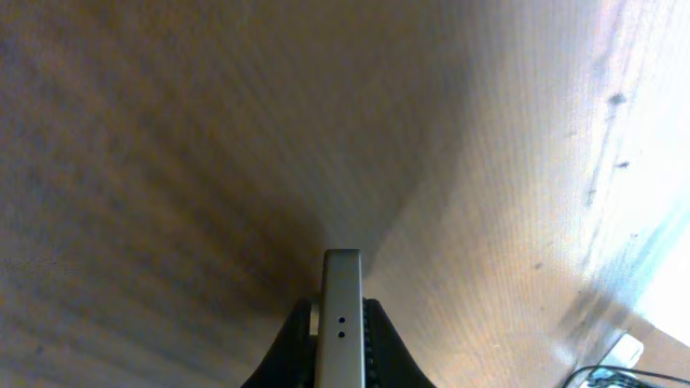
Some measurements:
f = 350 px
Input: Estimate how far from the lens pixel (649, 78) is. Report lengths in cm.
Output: 16.4 centimeters.
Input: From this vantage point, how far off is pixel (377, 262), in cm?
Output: Approximately 10.7 centimeters.
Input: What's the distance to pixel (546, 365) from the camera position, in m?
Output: Depth: 0.348 meters.
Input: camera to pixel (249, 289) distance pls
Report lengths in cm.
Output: That's 8.3 centimeters.
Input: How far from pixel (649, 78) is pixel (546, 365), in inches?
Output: It comes to 11.7 inches.
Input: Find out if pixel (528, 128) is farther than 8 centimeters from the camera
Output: Yep
